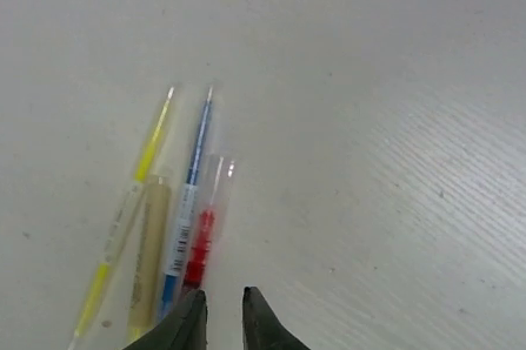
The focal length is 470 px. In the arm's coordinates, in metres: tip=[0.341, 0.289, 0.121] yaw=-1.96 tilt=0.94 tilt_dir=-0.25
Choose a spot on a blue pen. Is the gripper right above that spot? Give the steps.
Blue pen: pixel (185, 216)
Going straight down, the gripper lands at: (264, 285)
Offset right in the picture: about -0.041 m
Offset up in the picture: about 0.036 m
Picture right, in the arm's axes = (cos(yaw), sin(yaw)) = (cos(-1.96), sin(-1.96)) = (-0.379, -0.925)
Picture up, in the arm's axes = (-sin(yaw), cos(yaw)) = (0.925, -0.379)
Move = offset right * picture right + offset up * picture up = -0.041 * (-0.379, -0.925) + 0.036 * (0.925, -0.379) = (0.049, 0.024) m
Goal = tip + move = (0.341, 0.289) + (0.049, 0.024) = (0.390, 0.313) m
Length of the move = sqrt(0.049^2 + 0.024^2) = 0.055 m
Lined up (within 0.02 m)? 0.055 >= 0.02, so no
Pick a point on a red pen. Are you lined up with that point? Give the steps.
Red pen: pixel (213, 194)
Going straight down, the gripper lands at: (264, 285)
Offset right in the picture: about -0.026 m
Offset up in the picture: about 0.047 m
Picture right, in the arm's axes = (cos(yaw), sin(yaw)) = (cos(-1.96), sin(-1.96)) = (-0.379, -0.925)
Picture up, in the arm's axes = (-sin(yaw), cos(yaw)) = (0.925, -0.379)
Move = offset right * picture right + offset up * picture up = -0.026 * (-0.379, -0.925) + 0.047 * (0.925, -0.379) = (0.053, 0.006) m
Goal = tip + move = (0.341, 0.289) + (0.053, 0.006) = (0.394, 0.295) m
Length of the move = sqrt(0.053^2 + 0.006^2) = 0.053 m
Lined up (within 0.02 m)? 0.053 >= 0.02, so no
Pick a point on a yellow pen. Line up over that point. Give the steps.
Yellow pen: pixel (119, 229)
Going straight down, the gripper lands at: (264, 285)
Offset right in the picture: about -0.078 m
Offset up in the picture: about 0.031 m
Picture right, in the arm's axes = (cos(yaw), sin(yaw)) = (cos(-1.96), sin(-1.96)) = (-0.379, -0.925)
Picture up, in the arm's axes = (-sin(yaw), cos(yaw)) = (0.925, -0.379)
Move = offset right * picture right + offset up * picture up = -0.078 * (-0.379, -0.925) + 0.031 * (0.925, -0.379) = (0.058, 0.060) m
Goal = tip + move = (0.341, 0.289) + (0.058, 0.060) = (0.399, 0.349) m
Length of the move = sqrt(0.058^2 + 0.060^2) = 0.083 m
Lined up before moving (within 0.02 m)? 0.083 >= 0.02, so no
